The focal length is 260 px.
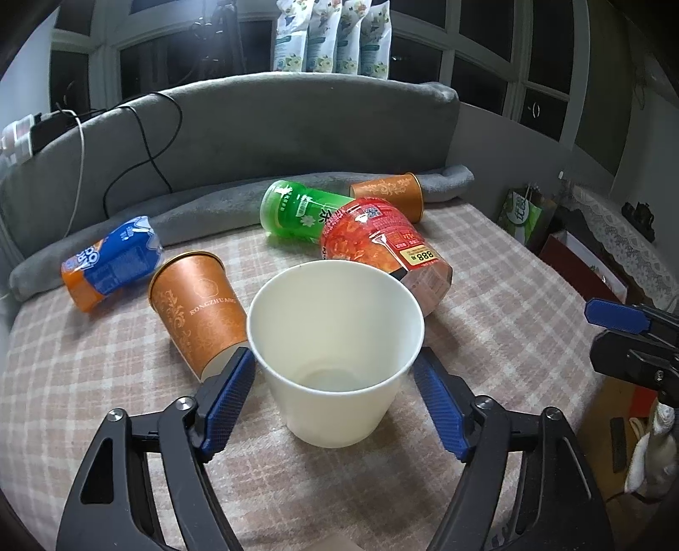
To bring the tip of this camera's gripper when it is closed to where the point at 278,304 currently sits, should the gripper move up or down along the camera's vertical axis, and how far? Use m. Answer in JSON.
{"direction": "up", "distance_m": 0.024}

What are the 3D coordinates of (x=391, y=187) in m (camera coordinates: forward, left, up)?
(0.304, -0.070, 0.118)

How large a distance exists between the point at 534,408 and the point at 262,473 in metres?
0.219

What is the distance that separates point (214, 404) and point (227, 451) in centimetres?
10.0

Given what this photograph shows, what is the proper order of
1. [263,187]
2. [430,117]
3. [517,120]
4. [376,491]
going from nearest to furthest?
[376,491]
[263,187]
[430,117]
[517,120]

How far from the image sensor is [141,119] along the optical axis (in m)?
0.208

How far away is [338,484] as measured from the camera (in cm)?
12.6

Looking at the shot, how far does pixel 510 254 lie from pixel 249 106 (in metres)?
0.411

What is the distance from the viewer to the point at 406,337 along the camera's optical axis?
11.8 centimetres

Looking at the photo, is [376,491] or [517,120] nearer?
[376,491]

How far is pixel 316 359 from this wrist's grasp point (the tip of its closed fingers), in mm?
33

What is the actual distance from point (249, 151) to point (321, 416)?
1.089 feet

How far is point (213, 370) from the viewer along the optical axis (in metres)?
0.145

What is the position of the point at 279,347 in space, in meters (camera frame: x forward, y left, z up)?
(0.134, 0.029, -0.035)

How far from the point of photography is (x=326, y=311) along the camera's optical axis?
0.145 meters

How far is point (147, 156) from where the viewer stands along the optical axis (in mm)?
244

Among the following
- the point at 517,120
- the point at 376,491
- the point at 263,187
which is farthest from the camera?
the point at 517,120

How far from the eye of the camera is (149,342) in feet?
0.627

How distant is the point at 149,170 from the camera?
10.13 inches

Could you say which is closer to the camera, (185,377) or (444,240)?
(185,377)

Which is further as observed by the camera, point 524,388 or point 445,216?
point 445,216

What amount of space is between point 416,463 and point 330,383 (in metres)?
0.082

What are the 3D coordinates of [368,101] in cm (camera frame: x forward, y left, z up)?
(31.6, -5.0, 26.7)

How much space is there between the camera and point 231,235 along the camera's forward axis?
312 mm

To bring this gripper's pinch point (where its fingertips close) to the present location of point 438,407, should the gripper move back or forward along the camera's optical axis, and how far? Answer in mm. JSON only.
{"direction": "back", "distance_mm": 48}

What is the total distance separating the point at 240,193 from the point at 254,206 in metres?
0.026

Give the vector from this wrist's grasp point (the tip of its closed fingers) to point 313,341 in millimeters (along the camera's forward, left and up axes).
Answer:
(21, 12, -1)
